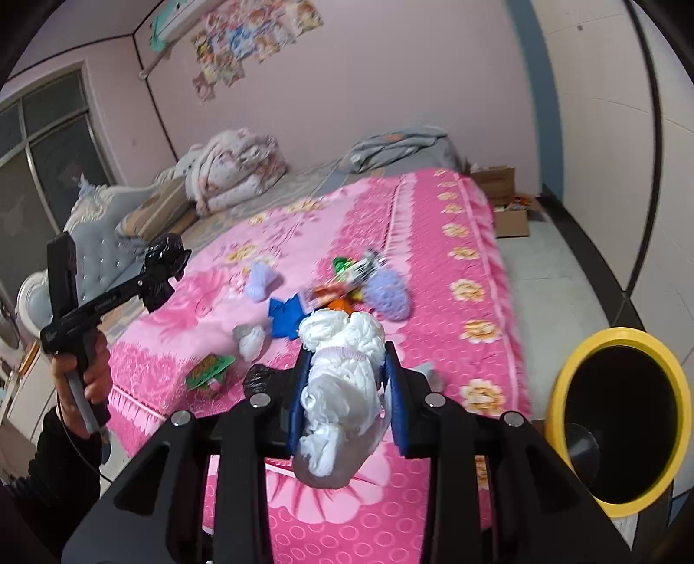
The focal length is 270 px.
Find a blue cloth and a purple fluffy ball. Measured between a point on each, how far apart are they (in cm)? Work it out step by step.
Blue cloth: pixel (287, 314), depth: about 39.8 cm
Purple fluffy ball: pixel (384, 290), depth: about 33.2 cm
Difference across the image: about 14.3 cm
Depth difference = 39.8 - 33.2 = 6.6 cm
Straight-line distance = sqrt(difference across the image^2 + depth difference^2) = sqrt(14.3^2 + 6.6^2) = 15.7 cm
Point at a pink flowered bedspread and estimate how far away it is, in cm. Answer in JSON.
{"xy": [430, 220], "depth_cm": 54.9}
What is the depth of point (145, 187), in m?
1.74
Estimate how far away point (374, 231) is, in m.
0.57
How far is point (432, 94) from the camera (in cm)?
128.1
